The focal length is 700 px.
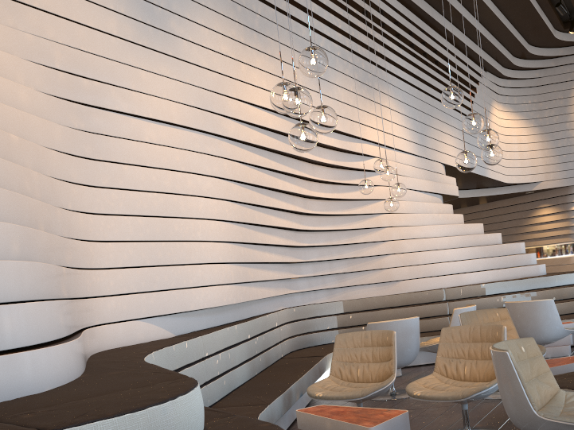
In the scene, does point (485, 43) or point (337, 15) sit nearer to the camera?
point (337, 15)

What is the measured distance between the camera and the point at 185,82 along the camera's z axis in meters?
5.76

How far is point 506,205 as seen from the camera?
695 inches

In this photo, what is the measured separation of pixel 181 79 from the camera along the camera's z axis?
5716 mm

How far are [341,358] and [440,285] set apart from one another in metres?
4.21

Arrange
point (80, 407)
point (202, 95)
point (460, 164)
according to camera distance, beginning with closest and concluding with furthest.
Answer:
point (80, 407)
point (460, 164)
point (202, 95)

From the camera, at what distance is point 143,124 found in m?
5.24

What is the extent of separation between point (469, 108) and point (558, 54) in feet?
12.3

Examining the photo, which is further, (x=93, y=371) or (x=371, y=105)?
(x=371, y=105)

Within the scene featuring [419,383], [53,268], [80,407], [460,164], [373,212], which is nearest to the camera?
[80,407]

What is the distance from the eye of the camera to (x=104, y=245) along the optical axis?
4.69 meters

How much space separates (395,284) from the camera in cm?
921

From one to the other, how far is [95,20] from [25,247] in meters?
2.22

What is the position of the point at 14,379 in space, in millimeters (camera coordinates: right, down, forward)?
(-979, 594, 2522)

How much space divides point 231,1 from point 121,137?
2.14 meters

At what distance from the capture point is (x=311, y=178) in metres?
7.92

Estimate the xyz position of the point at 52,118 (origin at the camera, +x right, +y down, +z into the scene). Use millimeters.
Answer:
(-1424, -577, 4449)

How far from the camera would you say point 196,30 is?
5996 millimetres

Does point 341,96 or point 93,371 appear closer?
point 93,371

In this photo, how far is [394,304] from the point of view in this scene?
9.14 meters

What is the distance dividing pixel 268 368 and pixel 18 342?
177 inches

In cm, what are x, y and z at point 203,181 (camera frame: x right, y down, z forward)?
(-67, -26, 578)

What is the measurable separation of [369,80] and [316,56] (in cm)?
541
